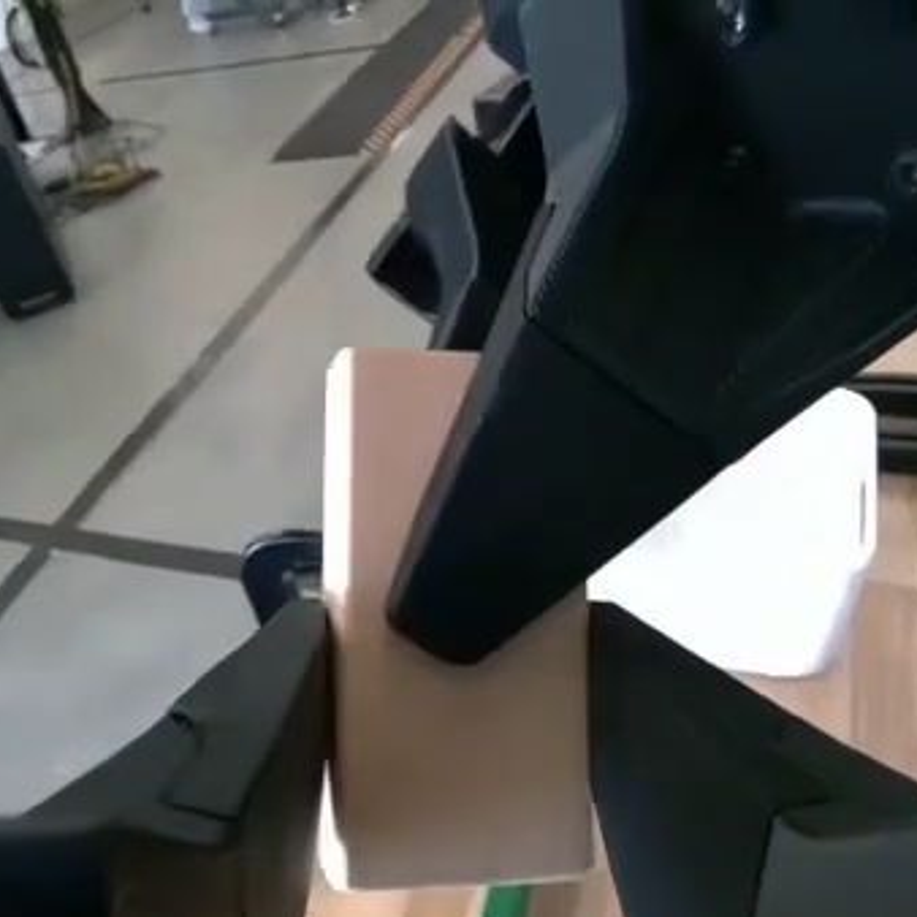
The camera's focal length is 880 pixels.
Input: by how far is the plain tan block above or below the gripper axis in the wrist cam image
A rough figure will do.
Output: 1 centimeter down
